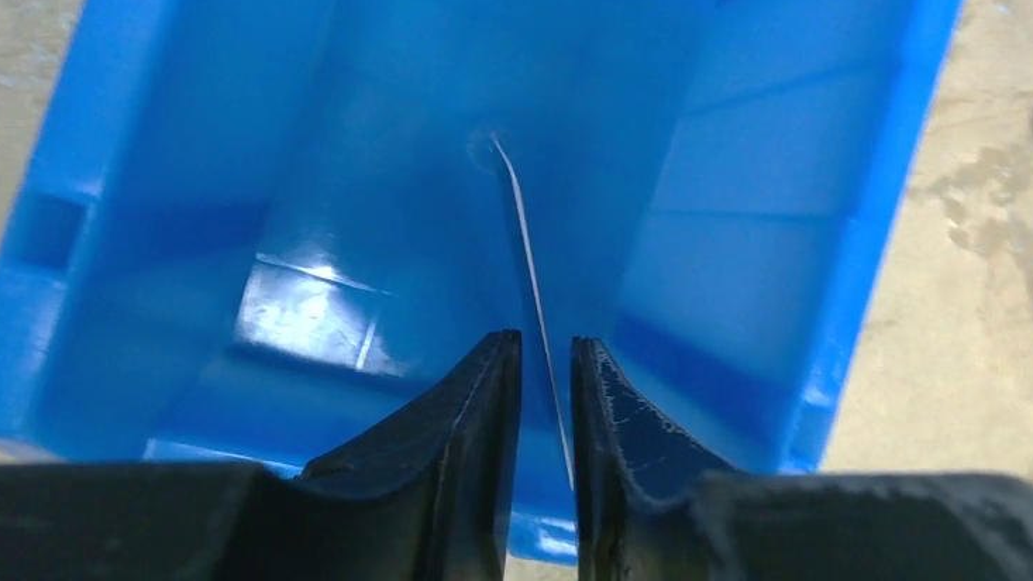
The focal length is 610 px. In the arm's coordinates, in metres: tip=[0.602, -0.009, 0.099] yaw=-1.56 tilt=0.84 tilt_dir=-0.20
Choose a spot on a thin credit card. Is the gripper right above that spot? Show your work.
Thin credit card: at (520, 229)
Going straight down, the gripper lands at: (506, 308)
Offset right in the image ≈ 0.004 m
Offset up in the image ≈ 0.029 m
Image right, in the arm's axes = (cos(yaw), sin(yaw)) = (cos(-1.56), sin(-1.56)) = (0.011, -1.000)
Image up, in the arm's axes = (-sin(yaw), cos(yaw)) = (1.000, 0.011)
Move = offset right · image right + offset up · image up = 0.004 · (0.011, -1.000) + 0.029 · (1.000, 0.011) = (0.029, -0.004) m
New position = tip + move = (0.602, -0.009) + (0.029, -0.004) = (0.631, -0.013) m
Distance to move = √(0.029² + (-0.004)²) = 0.029 m
Lined up (within 0.02 m)? 0.029 ≥ 0.02, so no
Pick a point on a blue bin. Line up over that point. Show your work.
Blue bin: at (873, 186)
Going straight down, the gripper lands at: (506, 308)
Offset right in the image ≈ 0.063 m
Offset up in the image ≈ 0.038 m
Image right, in the arm's axes = (cos(yaw), sin(yaw)) = (cos(-1.56), sin(-1.56)) = (0.011, -1.000)
Image up, in the arm's axes = (-sin(yaw), cos(yaw)) = (1.000, 0.011)
Move = offset right · image right + offset up · image up = 0.063 · (0.011, -1.000) + 0.038 · (1.000, 0.011) = (0.039, -0.063) m
New position = tip + move = (0.602, -0.009) + (0.039, -0.063) = (0.641, -0.072) m
Distance to move = √(0.039² + (-0.063)²) = 0.074 m
Lined up to begin with (within 0.02 m)? 0.074 ≥ 0.02, so no
